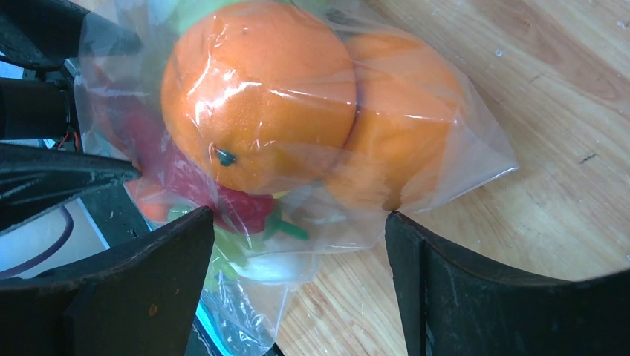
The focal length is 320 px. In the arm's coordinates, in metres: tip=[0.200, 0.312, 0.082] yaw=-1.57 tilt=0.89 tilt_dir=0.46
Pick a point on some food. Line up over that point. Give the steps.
Food: at (383, 177)
Spot straight below the gripper: (299, 214)
Error right in the image ≈ 0.040 m
Error up in the image ≈ 0.019 m
Image right, in the arm's axes = (cos(yaw), sin(yaw)) = (cos(-1.57), sin(-1.57)) = (0.001, -1.000)
Image up, in the arm's axes = (-sin(yaw), cos(yaw)) = (1.000, 0.001)
Move = error right * image right + error up * image up = 0.040 * (0.001, -1.000) + 0.019 * (1.000, 0.001) = (0.019, -0.040) m
Target = tip + move = (0.200, 0.312) + (0.019, -0.040) = (0.219, 0.272) m
Distance to move = sqrt(0.019^2 + (-0.040)^2) = 0.044 m
Lined up already (within 0.02 m)? 0.044 >= 0.02, so no
